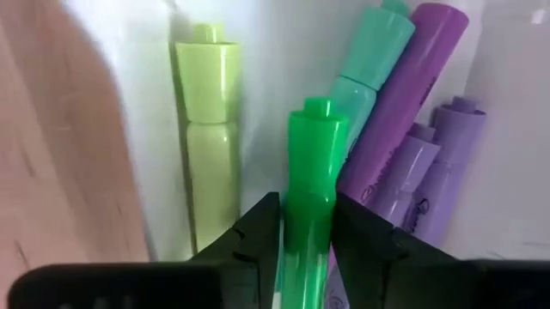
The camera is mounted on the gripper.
[request] What left-right and up-down translation of the end effector aligns it with the light-green marker located at (206, 129), leaving depth alone?
[reply] 3.5 cm to the left, then 3.1 cm up
[request] Find how much the green marker located at (309, 163) is above or below the end effector axis, per the wrist camera.
[reply] 2.4 cm up
